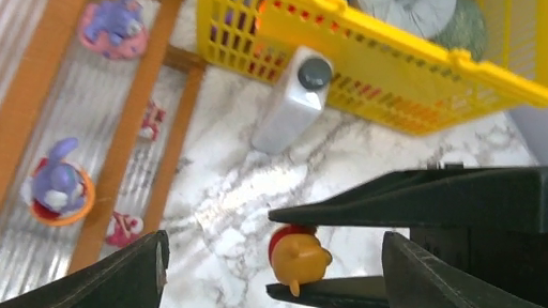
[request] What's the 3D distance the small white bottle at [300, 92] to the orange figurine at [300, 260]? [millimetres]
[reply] approximately 301 mm
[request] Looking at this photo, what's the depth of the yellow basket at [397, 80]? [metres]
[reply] approximately 0.521 m
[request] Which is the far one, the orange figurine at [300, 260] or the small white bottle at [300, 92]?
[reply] the small white bottle
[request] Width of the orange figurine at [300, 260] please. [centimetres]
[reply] approximately 2.4 cm
